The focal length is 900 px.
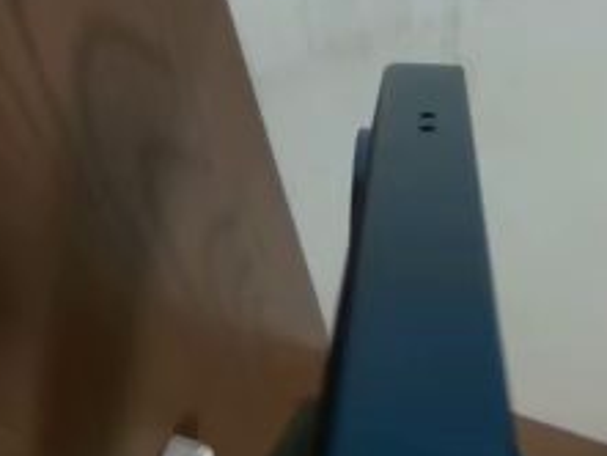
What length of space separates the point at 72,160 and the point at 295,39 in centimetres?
17.3

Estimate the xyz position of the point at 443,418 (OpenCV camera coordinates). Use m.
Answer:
(0.011, 0.015, 0.073)

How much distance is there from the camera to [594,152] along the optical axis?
1.728 ft

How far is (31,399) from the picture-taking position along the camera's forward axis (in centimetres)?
48.4

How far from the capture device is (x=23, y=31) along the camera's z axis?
14.61 inches

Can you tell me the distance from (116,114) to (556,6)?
0.229 metres

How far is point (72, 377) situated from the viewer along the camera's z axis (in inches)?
20.41

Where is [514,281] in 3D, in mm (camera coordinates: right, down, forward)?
(180, 45, 751)

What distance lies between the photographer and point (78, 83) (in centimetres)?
42.3

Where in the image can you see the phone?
(413, 320)

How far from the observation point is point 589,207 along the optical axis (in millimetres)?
592

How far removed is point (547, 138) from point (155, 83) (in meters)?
0.235

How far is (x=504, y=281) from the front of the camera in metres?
0.762

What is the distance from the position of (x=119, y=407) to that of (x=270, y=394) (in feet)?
1.166

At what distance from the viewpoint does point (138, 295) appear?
563 millimetres
